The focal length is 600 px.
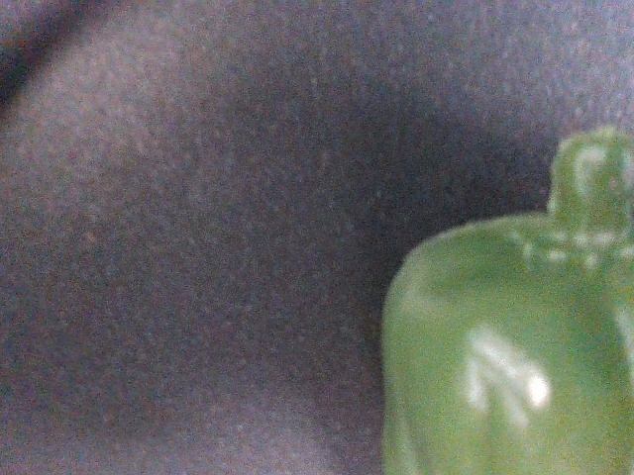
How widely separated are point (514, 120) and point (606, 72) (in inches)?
0.58

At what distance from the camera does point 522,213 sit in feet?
0.29

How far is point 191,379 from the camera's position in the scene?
9.1 cm

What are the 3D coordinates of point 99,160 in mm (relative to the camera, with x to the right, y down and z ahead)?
(-33, -12, 91)

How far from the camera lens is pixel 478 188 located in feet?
0.29

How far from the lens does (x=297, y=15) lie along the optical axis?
89mm

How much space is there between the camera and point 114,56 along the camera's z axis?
9.0 centimetres

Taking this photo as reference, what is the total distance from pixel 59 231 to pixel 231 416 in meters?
0.04

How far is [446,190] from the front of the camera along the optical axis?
8.9 cm

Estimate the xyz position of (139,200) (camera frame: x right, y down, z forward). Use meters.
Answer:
(-0.027, -0.006, 0.091)

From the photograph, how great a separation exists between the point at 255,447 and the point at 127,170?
1.80 inches

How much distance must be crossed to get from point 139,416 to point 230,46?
5.7cm

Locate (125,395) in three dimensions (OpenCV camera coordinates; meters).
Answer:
(-0.029, 0.024, 0.091)

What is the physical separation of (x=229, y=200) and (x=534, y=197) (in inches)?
1.77

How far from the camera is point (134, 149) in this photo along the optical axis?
9.0cm

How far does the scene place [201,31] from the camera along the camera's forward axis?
0.294 ft

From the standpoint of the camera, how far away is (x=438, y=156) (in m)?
0.09
